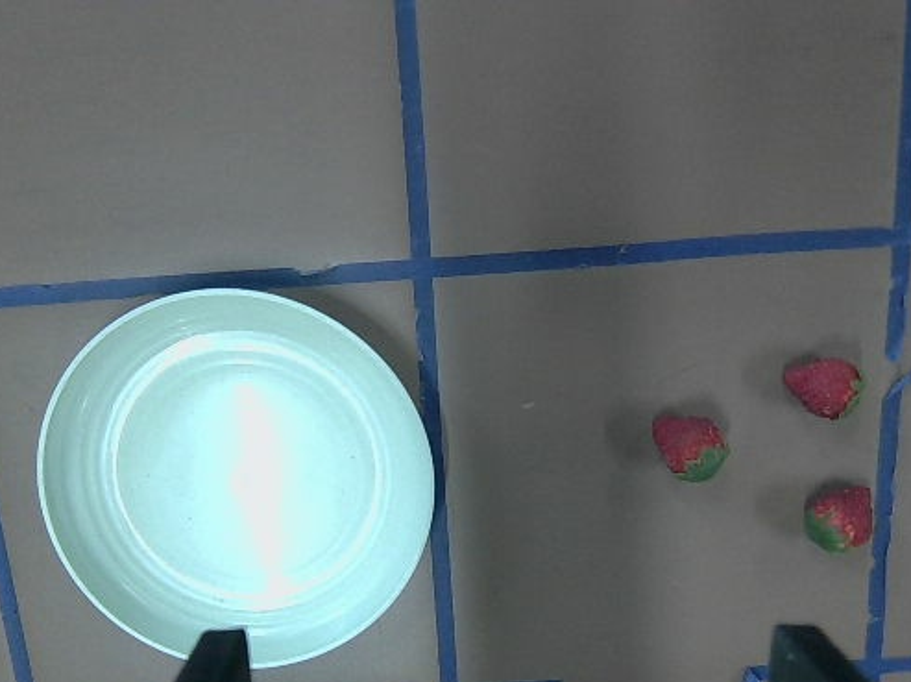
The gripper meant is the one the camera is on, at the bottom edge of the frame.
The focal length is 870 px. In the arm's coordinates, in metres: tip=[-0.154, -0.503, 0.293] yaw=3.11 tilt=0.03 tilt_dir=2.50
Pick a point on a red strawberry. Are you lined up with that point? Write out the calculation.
Red strawberry: at (692, 444)
Going straight down, the gripper lands at: (468, 390)
Gap right in the picture ≈ 0.109 m
Gap up in the picture ≈ -0.026 m
Picture right, in the arm's axes = (cos(yaw), sin(yaw)) = (cos(3.11), sin(3.11)) = (-1.000, 0.032)
Picture up, in the arm's axes = (-sin(yaw), cos(yaw)) = (-0.032, -1.000)
Move = gap right × picture right + gap up × picture up = 0.109 × (-1.000, 0.032) + (-0.026) × (-0.032, -1.000) = (-0.108, 0.029) m
Target = tip + move = (-0.154, -0.503) + (-0.108, 0.029) = (-0.262, -0.474) m
Length of the move = √((-0.108)² + 0.029²) = 0.112 m
Lined up (within 0.02 m)? 0.112 ≥ 0.02, so no
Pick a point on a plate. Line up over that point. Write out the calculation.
Plate: at (235, 475)
Going straight down, the gripper lands at: (468, 390)
Gap right in the picture ≈ -0.123 m
Gap up in the picture ≈ -0.041 m
Picture right, in the arm's axes = (cos(yaw), sin(yaw)) = (cos(3.11), sin(3.11)) = (-1.000, 0.032)
Picture up, in the arm's axes = (-sin(yaw), cos(yaw)) = (-0.032, -1.000)
Move = gap right × picture right + gap up × picture up = -0.123 × (-1.000, 0.032) + (-0.041) × (-0.032, -1.000) = (0.124, 0.037) m
Target = tip + move = (-0.154, -0.503) + (0.124, 0.037) = (-0.030, -0.466) m
Length of the move = √(0.124² + 0.037²) = 0.129 m
Lined up before the move (within 0.02 m)? 0.129 ≥ 0.02, so no
